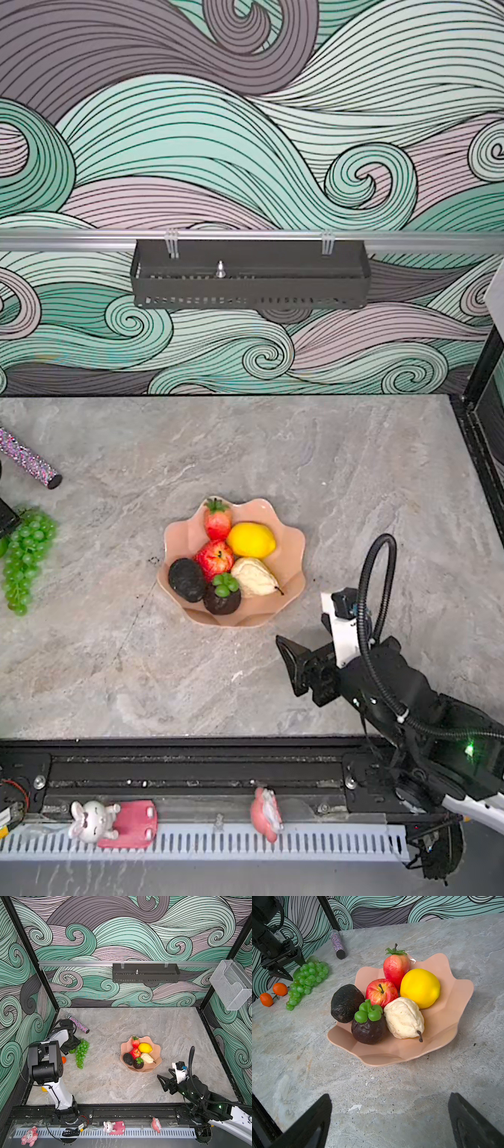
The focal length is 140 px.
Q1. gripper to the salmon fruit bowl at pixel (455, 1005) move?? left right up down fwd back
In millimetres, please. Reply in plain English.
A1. Shift 106 mm right, 5 mm up and 149 mm forward.

